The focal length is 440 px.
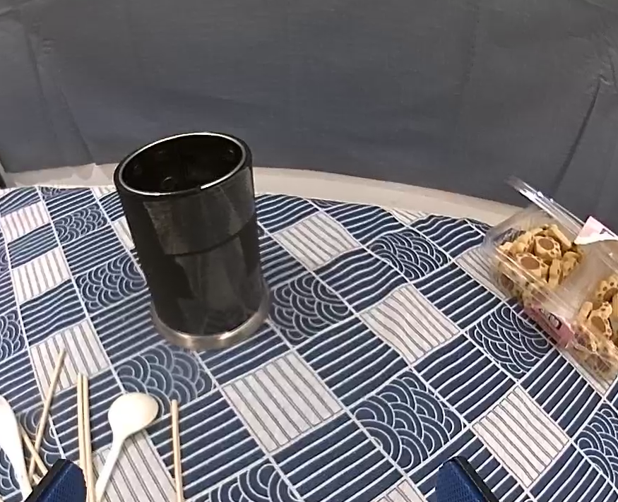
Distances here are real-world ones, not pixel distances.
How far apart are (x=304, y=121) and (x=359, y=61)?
4.38 inches

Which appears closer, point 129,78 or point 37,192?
point 129,78

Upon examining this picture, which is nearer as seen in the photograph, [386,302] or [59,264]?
[386,302]

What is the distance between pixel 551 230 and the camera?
468 millimetres

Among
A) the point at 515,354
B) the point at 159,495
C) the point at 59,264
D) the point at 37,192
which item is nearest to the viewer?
the point at 159,495

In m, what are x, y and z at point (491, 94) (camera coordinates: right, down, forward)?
(0.219, -0.195, 0.468)

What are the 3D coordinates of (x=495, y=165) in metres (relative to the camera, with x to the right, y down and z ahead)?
(0.243, -0.120, 0.527)

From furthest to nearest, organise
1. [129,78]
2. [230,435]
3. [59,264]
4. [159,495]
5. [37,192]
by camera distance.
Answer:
[37,192] > [129,78] > [59,264] > [230,435] > [159,495]

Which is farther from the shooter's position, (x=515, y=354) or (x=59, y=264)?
(x=59, y=264)

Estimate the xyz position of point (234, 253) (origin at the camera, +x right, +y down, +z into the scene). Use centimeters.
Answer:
(-5.7, 0.2, 33.4)

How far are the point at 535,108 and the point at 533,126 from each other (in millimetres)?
24

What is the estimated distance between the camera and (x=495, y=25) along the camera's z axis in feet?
1.352

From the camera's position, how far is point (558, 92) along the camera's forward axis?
439 mm

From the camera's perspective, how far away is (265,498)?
275 millimetres

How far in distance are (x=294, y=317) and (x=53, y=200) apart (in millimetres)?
418

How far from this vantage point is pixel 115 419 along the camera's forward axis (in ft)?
1.004

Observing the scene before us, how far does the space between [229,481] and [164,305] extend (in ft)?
0.525

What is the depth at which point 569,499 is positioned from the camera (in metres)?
0.268

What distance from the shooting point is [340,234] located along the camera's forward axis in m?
0.503

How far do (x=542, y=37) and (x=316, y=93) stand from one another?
0.942 feet

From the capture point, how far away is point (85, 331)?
0.390m

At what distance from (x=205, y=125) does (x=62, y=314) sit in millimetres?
318

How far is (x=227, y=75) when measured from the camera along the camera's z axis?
52.2 cm
